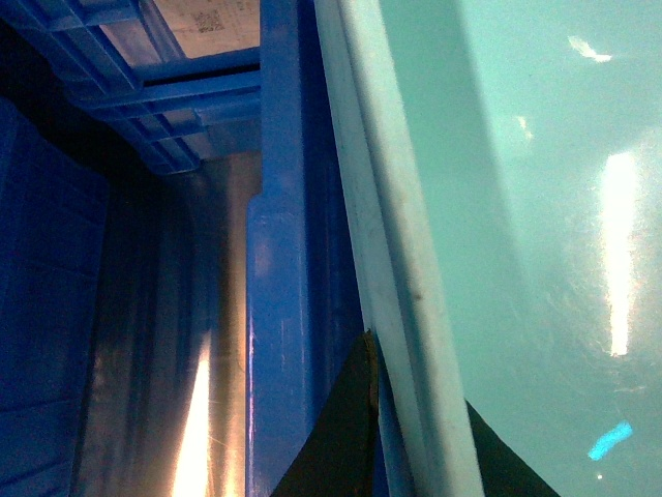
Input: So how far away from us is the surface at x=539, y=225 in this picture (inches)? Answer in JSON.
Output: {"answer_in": 5.7}
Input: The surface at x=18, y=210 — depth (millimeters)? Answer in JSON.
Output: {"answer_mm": 352}
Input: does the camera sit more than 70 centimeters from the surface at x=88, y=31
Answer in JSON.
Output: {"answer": false}
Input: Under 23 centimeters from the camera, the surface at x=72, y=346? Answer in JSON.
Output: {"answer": false}
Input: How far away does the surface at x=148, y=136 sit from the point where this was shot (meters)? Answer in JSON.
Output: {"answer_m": 0.432}
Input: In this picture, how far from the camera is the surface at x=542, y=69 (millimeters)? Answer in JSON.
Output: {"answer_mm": 148}
